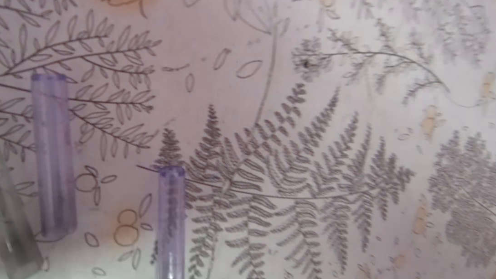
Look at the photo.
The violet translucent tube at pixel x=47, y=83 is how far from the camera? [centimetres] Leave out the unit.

8.5

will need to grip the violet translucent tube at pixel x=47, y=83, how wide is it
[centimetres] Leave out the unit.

1.0

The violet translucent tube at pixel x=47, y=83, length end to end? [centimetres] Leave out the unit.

4.8

